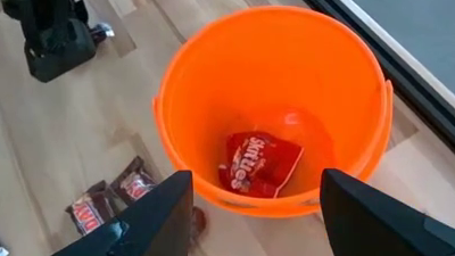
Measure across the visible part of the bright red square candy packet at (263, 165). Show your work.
Actual size ≈ 5.7 cm
Edge pixels: (227, 155), (290, 174)
Size in the image = √((290 - 227)² + (174 - 155)²) = 66 px
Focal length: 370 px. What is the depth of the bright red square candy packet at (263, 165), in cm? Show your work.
Distance = focal length × actual size / size in the image = 370 × 5.7 / 66 = 32.0 cm
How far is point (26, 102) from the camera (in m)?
0.408
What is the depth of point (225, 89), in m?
0.311
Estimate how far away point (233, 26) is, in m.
0.274
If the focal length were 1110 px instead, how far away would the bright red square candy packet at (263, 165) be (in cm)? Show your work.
Distance = focal length × actual size / size in the image = 1110 × 5.7 / 66 = 95.9 cm
